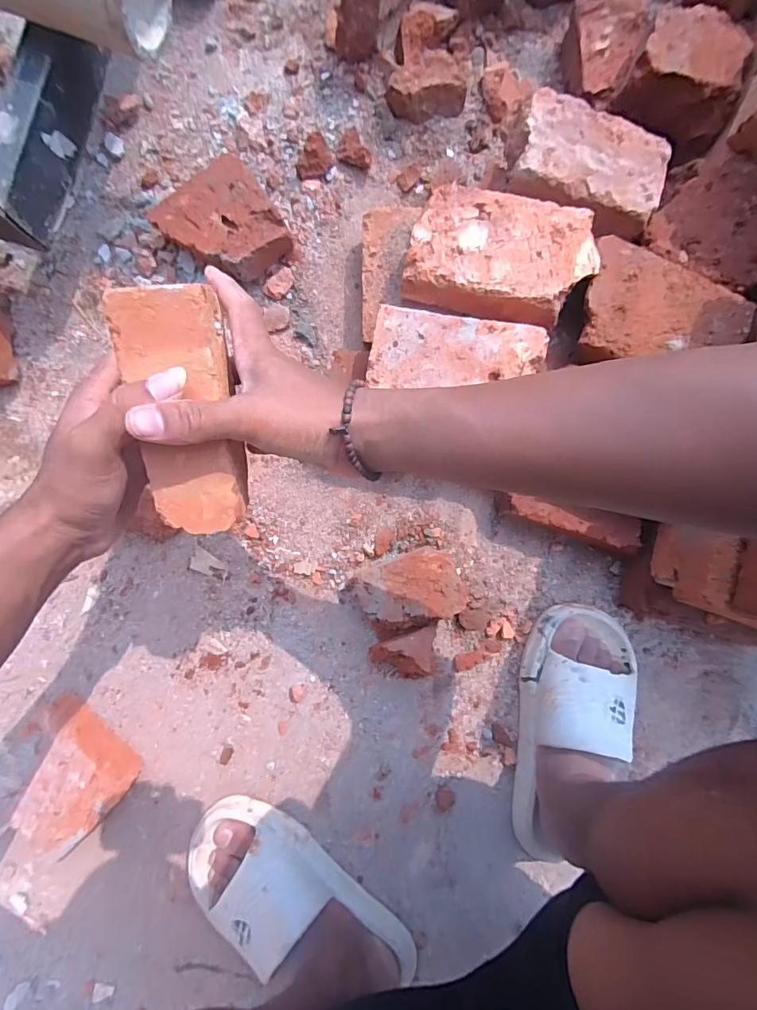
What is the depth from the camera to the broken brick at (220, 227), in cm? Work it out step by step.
Opposite edges: (183, 184), (265, 276)
Actual size across the line of sight ≈ 13.3 cm
Size in pixels = √((265 - 183)² + (276 - 184)²) = 123 px
Focal length ≈ 470 px
Distance from the camera = focal length · actual size / size in pixels = 470 · 13.3 / 123 = 50.8 cm
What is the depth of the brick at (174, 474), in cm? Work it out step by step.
Opposite edges: (155, 286), (218, 533)
Actual size across the line of sight ≈ 15.5 cm
Size in pixels = √((218 - 155)² + (533 - 286)²) = 255 px
Distance from the camera = focal length · actual size / size in pixels = 470 · 15.5 / 255 = 28.6 cm
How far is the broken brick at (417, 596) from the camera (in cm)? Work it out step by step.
Opposite edges: (359, 606), (460, 576)
Actual size across the line of sight ≈ 11.5 cm
Size in pixels = √((460 - 359)² + (606 - 576)²) = 105 px
Distance from the camera = focal length · actual size / size in pixels = 470 · 11.5 / 105 = 51.5 cm
